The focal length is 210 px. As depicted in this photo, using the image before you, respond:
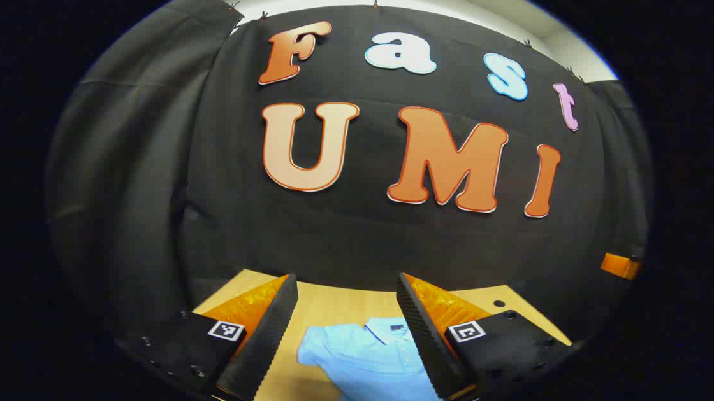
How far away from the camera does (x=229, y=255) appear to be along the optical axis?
64.4cm

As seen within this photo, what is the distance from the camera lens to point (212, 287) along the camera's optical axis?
0.609 metres

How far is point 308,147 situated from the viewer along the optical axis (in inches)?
23.00

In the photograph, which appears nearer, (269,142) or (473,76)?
(473,76)

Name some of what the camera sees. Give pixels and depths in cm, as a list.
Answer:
- wooden table [329, 308]: 55.4 cm
- black booth wall [355, 232]: 62.2 cm

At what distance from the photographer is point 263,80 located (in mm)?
561

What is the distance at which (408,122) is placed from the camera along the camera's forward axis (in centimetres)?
50.6

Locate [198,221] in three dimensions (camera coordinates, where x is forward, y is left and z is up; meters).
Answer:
(0.572, 0.571, -0.091)

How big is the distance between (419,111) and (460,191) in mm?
276

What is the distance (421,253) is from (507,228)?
29.8 cm

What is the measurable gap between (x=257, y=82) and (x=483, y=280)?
116.0 centimetres

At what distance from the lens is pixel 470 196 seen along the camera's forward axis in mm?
513

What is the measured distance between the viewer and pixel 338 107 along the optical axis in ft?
1.763

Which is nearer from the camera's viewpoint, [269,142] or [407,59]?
[407,59]

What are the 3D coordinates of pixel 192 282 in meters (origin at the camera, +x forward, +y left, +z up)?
(0.545, 0.647, -0.378)

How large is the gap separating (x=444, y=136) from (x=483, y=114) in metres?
0.153

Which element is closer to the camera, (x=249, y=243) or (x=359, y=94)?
(x=359, y=94)

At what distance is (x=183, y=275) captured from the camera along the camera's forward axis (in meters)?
0.506
